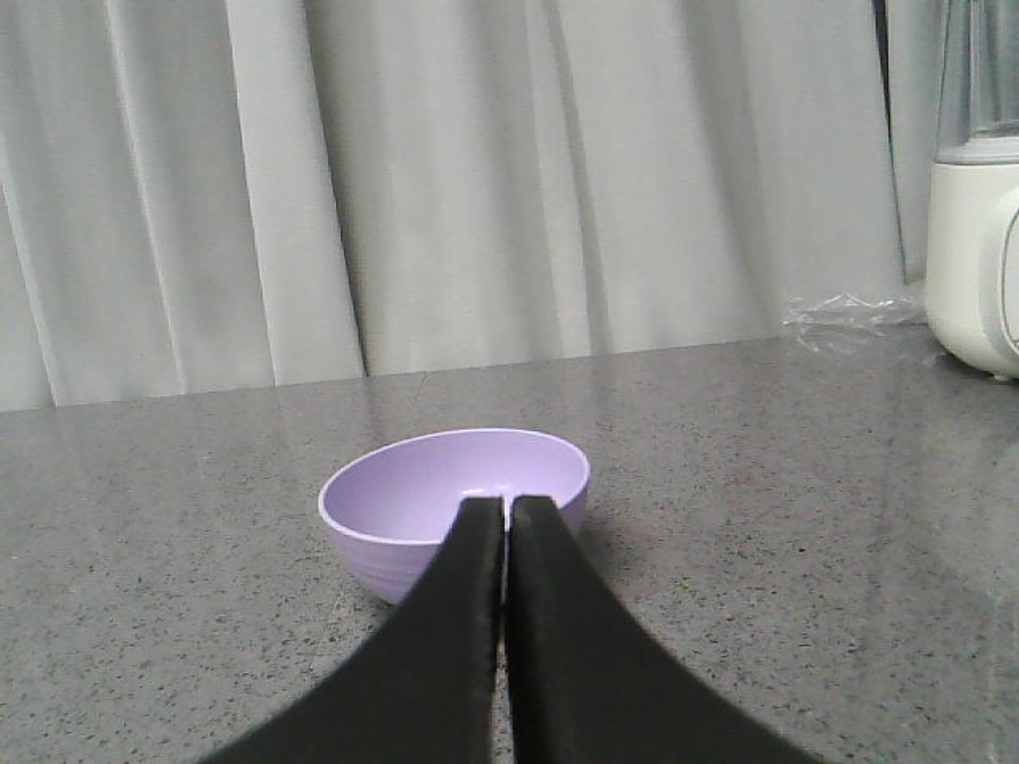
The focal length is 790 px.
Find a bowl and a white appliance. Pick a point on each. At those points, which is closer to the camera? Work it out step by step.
Bowl: pixel (419, 506), depth ~ 43.8 cm
White appliance: pixel (975, 241), depth ~ 58.1 cm
Comparison: 43.8 < 58.1
Answer: bowl
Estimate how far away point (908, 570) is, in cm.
37.9
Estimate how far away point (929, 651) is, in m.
0.321
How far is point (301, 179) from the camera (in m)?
0.768
